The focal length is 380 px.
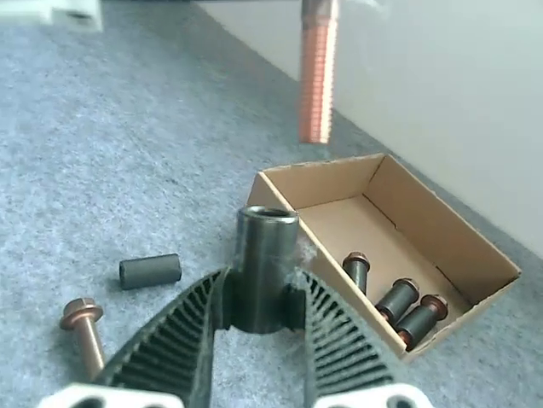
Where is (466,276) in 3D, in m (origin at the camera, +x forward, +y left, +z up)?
(0.314, -0.161, -0.059)

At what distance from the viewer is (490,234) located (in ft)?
1.36

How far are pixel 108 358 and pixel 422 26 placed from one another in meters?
0.44

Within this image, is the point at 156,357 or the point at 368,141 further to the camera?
the point at 368,141

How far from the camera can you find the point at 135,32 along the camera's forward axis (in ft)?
1.74

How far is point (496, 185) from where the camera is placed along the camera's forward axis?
423mm

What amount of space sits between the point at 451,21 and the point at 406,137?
0.14m

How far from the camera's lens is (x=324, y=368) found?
0.08 m

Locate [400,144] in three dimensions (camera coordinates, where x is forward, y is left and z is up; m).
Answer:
(0.489, -0.165, 0.076)

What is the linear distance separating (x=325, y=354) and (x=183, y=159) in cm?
28.8

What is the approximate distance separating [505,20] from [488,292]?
0.887 feet

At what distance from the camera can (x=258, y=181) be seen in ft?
0.91

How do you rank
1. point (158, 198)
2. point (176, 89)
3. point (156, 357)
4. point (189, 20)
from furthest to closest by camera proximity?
point (189, 20) > point (176, 89) > point (158, 198) > point (156, 357)

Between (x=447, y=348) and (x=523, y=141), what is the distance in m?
0.25

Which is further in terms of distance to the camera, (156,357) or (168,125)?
(168,125)

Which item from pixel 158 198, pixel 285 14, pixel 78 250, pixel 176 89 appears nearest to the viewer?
pixel 78 250

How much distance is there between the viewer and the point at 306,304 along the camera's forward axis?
104 millimetres

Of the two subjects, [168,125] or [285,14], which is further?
[285,14]

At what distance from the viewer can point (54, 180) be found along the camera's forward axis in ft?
0.93

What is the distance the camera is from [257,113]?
0.46m

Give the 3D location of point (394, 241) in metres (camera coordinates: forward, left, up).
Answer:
(0.346, -0.111, -0.034)

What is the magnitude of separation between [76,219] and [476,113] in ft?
1.32

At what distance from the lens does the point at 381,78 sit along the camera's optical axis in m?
0.48
